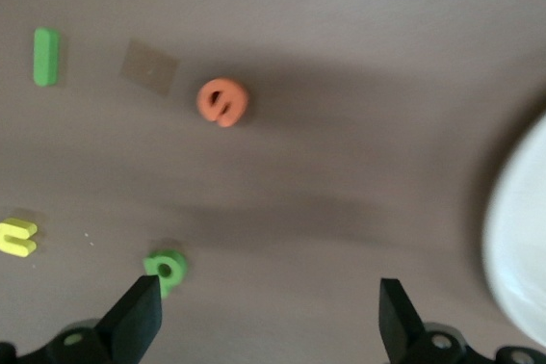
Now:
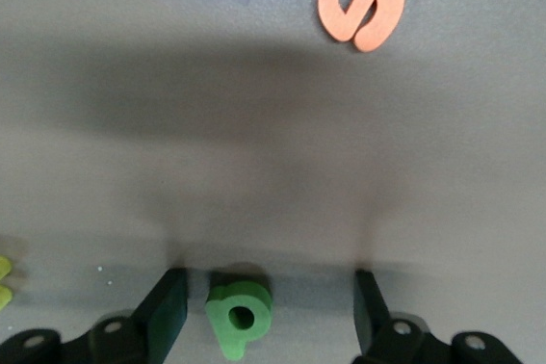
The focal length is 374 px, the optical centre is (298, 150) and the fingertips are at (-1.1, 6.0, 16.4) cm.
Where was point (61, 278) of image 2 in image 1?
[64, 238]
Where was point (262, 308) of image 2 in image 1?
[176, 265]
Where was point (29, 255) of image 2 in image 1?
[47, 223]
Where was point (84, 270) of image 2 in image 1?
[77, 235]
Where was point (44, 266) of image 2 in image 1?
[55, 230]
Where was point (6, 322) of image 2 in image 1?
[32, 262]
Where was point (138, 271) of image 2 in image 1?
[107, 238]
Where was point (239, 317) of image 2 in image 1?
[164, 270]
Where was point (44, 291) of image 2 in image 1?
[55, 245]
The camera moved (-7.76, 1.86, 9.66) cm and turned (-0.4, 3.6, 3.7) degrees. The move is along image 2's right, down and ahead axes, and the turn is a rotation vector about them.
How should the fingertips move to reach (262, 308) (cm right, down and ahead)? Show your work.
Match in image 1: (176, 265)
Lens distortion: small
With the camera's turn undone = (176, 265) rotated by (0.4, -3.6, -3.7) degrees = (158, 273)
Shift in x = 158 - 262 = -104 px
Pixels from centre = 158 - 298 = -140 px
Depth = (focal length * move right - pixels from centre * move ahead) / shift = (374 * (-7.76) - (-140) * 9.66) / (-104) = (-2902.24 - (-1352.4)) / (-104) = -1549.84 / (-104) = 14.9 cm
Right of the camera = (x - centre x) * depth / focal length = (262 - 298) * 14.9 / 374 = -1.4 cm
Down from the camera = (y - centre y) * depth / focal length = (308 - 150) * 14.9 / 374 = 6.3 cm
From the fingertips = (right, down, depth) - fingertips = (-1.4, 6.3, 14.9) - (-1.1, 6.0, 16.4) = (-0.3, 0.3, -1.5) cm
Between the fingers? yes
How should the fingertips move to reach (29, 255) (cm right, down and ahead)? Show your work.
Match in image 1: (47, 223)
Lens distortion: small, but the point shifts too little to triangulate reliably
Depth by eye ≈ 14.4 cm
Right of the camera ≈ -10.5 cm
Down from the camera ≈ 4.1 cm
From the fingertips = (right, down, depth) - fingertips = (-10.5, 4.1, 14.4) - (-1.1, 6.0, 16.4) = (-9.4, -1.9, -2.0) cm
Between the fingers? no
